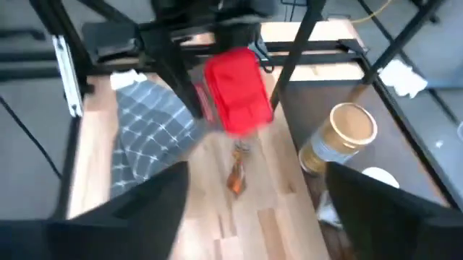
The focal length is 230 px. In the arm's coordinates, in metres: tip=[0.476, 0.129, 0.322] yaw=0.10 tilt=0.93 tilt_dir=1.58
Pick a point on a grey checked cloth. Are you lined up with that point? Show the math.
Grey checked cloth: pixel (160, 133)
Where the gripper would land if it went straight down: (219, 247)
Gap right in the image ≈ -0.117 m
Gap up in the image ≈ 0.179 m
Image right, in the arm's axes = (cos(yaw), sin(yaw)) = (cos(0.10), sin(0.10)) = (0.995, 0.100)
Image up, in the arm's axes = (-sin(yaw), cos(yaw)) = (-0.100, 0.995)
Move = gap right * image right + gap up * image up = -0.117 * (0.995, 0.100) + 0.179 * (-0.100, 0.995) = (-0.134, 0.166) m
New position = tip + move = (0.476, 0.129) + (-0.134, 0.166) = (0.342, 0.295) m
Distance to move = sqrt((-0.134)^2 + 0.166^2) = 0.213 m
Lined up (within 0.02 m)? 0.213 >= 0.02, so no
